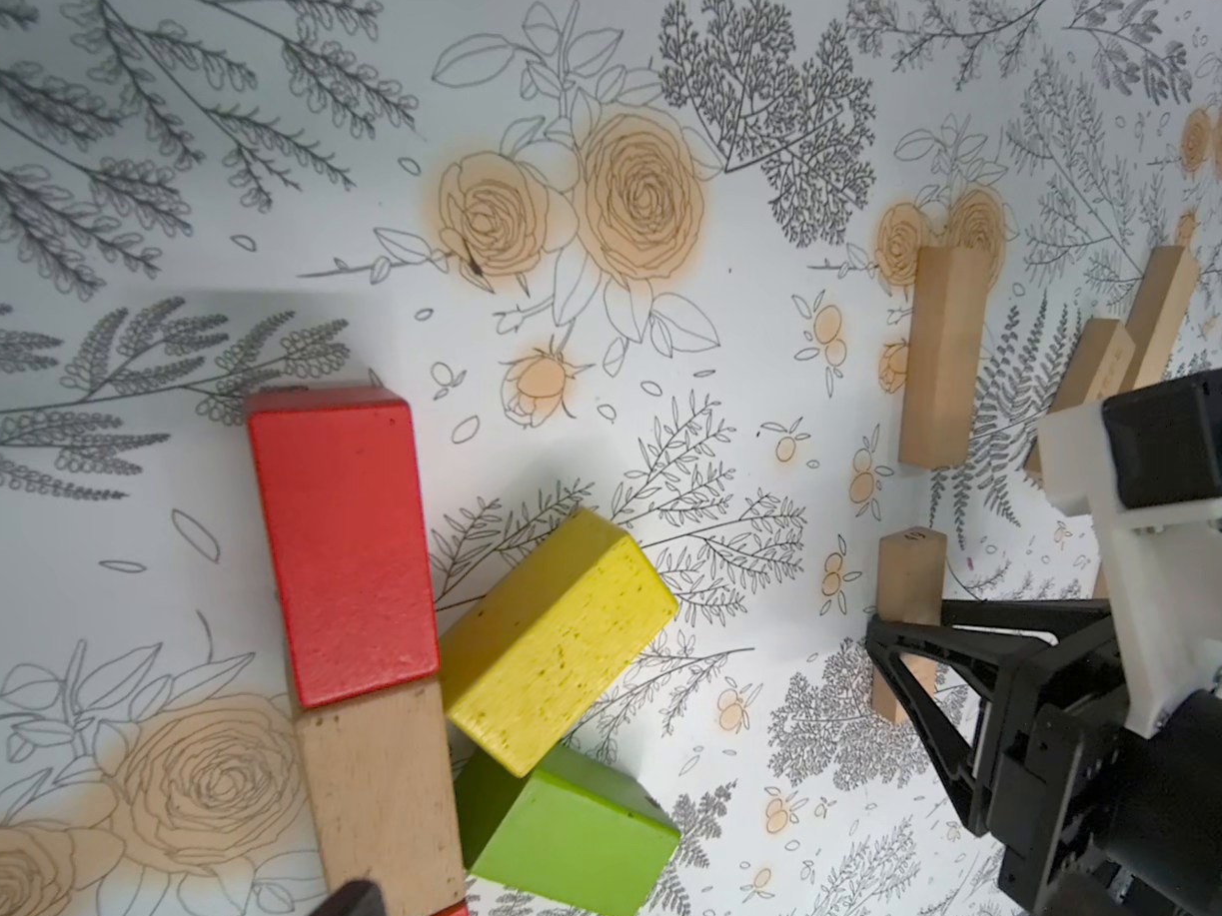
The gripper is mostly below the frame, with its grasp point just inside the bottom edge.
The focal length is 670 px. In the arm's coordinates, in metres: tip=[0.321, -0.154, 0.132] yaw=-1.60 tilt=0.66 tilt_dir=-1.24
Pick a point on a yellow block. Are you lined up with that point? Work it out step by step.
Yellow block: pixel (538, 649)
Going straight down, the gripper lands at: (499, 679)
Error right in the picture ≈ 0.010 m
Error up in the picture ≈ 0.005 m
Picture right, in the arm's axes = (cos(yaw), sin(yaw)) = (cos(-1.60), sin(-1.60)) = (-0.029, -1.000)
Picture up, in the arm's axes = (-sin(yaw), cos(yaw)) = (1.000, -0.029)
Move = error right × picture right + error up × picture up = 0.010 × (-0.029, -1.000) + 0.005 × (1.000, -0.029) = (0.005, -0.010) m
New position = tip + move = (0.321, -0.154) + (0.005, -0.010) = (0.326, -0.164) m
Distance to move = √(0.005² + (-0.010)²) = 0.011 m
Lined up (within 0.02 m)? 0.011 < 0.02, so yes
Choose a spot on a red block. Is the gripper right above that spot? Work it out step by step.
Red block: pixel (338, 478)
Going straight down, the gripper lands at: (499, 679)
Error right in the picture ≈ -0.028 m
Error up in the picture ≈ 0.049 m
Picture right, in the arm's axes = (cos(yaw), sin(yaw)) = (cos(-1.60), sin(-1.60)) = (-0.029, -1.000)
Picture up, in the arm's axes = (-sin(yaw), cos(yaw)) = (1.000, -0.029)
Move = error right × picture right + error up × picture up = -0.028 × (-0.029, -1.000) + 0.049 × (1.000, -0.029) = (0.050, 0.027) m
New position = tip + move = (0.321, -0.154) + (0.050, 0.027) = (0.371, -0.127) m
Distance to move = √(0.050² + 0.027²) = 0.057 m
Lined up (within 0.02 m)? 0.057 ≥ 0.02, so no
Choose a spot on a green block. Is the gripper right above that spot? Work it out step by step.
Green block: pixel (565, 833)
Going straight down, the gripper lands at: (499, 679)
Error right in the picture ≈ 0.015 m
Error up in the picture ≈ -0.048 m
Picture right, in the arm's axes = (cos(yaw), sin(yaw)) = (cos(-1.60), sin(-1.60)) = (-0.029, -1.000)
Picture up, in the arm's axes = (-sin(yaw), cos(yaw)) = (1.000, -0.029)
Move = error right × picture right + error up × picture up = 0.015 × (-0.029, -1.000) + (-0.048) × (1.000, -0.029) = (-0.048, -0.014) m
New position = tip + move = (0.321, -0.154) + (-0.048, -0.014) = (0.273, -0.168) m
Distance to move = √((-0.048)² + (-0.014)²) = 0.050 m
Lined up (within 0.02 m)? 0.050 ≥ 0.02, so no
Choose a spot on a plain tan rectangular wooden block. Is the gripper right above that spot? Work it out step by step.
Plain tan rectangular wooden block: pixel (950, 271)
Going straight down, the gripper lands at: (499, 679)
Error right in the picture ≈ 0.171 m
Error up in the picture ≈ 0.095 m
Picture right, in the arm's axes = (cos(yaw), sin(yaw)) = (cos(-1.60), sin(-1.60)) = (-0.029, -1.000)
Picture up, in the arm's axes = (-sin(yaw), cos(yaw)) = (1.000, -0.029)
Move = error right × picture right + error up × picture up = 0.171 × (-0.029, -1.000) + 0.095 × (1.000, -0.029) = (0.090, -0.174) m
New position = tip + move = (0.321, -0.154) + (0.090, -0.174) = (0.411, -0.328) m
Distance to move = √(0.090² + (-0.174)²) = 0.196 m
Lined up (within 0.02 m)? 0.196 ≥ 0.02, so no
